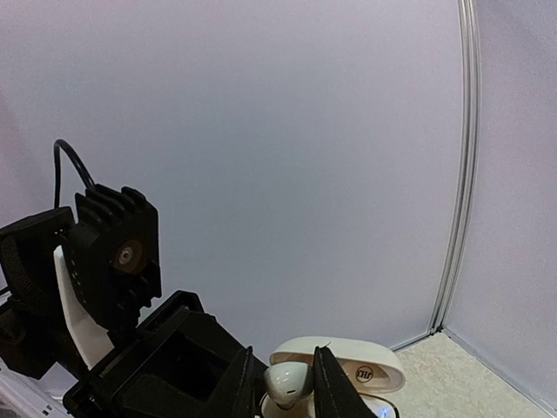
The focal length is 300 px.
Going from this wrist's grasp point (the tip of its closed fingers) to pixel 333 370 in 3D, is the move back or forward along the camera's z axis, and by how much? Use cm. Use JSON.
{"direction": "back", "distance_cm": 1.8}

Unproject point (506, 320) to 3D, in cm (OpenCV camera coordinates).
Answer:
(51.2, 25.5, 49.9)

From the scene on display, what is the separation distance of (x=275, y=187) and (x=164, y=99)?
21.9 centimetres

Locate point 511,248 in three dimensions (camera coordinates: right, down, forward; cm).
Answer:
(49.7, 8.8, 50.0)

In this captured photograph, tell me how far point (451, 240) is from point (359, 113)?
406 mm

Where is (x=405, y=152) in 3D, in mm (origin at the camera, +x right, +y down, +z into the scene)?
(244, -107, 539)

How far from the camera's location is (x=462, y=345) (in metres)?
0.60

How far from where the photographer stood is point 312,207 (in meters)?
0.50

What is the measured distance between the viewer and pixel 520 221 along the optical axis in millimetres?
478

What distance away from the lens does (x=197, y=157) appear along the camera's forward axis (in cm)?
42.2

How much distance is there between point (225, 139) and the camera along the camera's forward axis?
1.409 feet

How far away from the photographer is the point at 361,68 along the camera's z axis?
1.534 ft

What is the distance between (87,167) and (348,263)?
1.589 feet

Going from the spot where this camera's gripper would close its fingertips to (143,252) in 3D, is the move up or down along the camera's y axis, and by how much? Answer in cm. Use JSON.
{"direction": "up", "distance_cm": 3.6}

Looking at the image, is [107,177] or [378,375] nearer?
[378,375]

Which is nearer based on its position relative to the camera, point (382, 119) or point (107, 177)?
point (107, 177)

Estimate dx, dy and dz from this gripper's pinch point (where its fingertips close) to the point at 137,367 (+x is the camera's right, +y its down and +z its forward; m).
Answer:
(-0.065, 0.019, 0.016)

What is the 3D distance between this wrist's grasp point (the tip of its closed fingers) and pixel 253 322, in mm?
461

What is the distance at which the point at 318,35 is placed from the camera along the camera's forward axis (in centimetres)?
43.0

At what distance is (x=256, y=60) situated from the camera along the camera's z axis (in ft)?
1.35

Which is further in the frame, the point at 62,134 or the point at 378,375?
the point at 62,134

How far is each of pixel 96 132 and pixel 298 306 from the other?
45.9cm

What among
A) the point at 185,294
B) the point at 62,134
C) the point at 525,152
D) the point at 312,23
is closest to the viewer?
the point at 185,294

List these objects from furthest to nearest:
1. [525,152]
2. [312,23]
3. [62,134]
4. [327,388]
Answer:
[525,152], [312,23], [62,134], [327,388]

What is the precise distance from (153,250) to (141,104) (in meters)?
0.35

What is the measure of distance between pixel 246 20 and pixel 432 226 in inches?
22.19

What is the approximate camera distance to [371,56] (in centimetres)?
46.8
